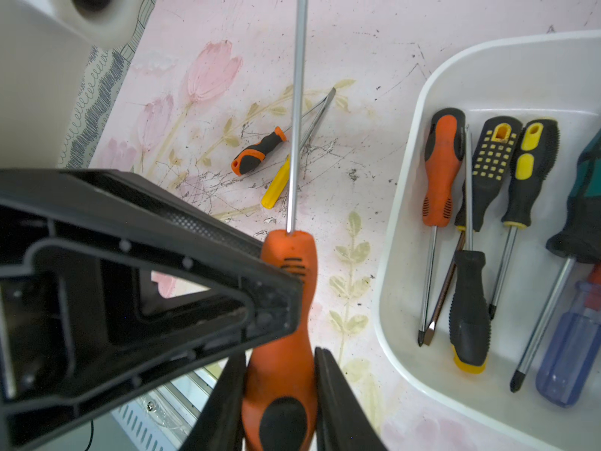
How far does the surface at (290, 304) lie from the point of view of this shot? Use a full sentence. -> The surface at (290, 304) sits 0.075 m from the camera.
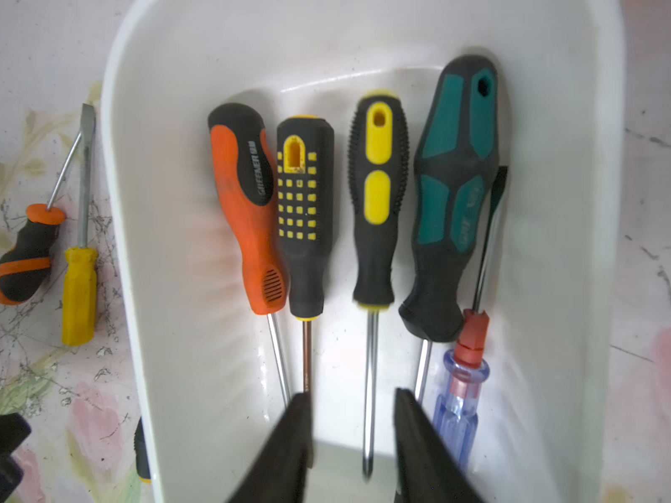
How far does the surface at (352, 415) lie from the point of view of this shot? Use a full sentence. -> The surface at (352, 415) sits 0.169 m from the camera.
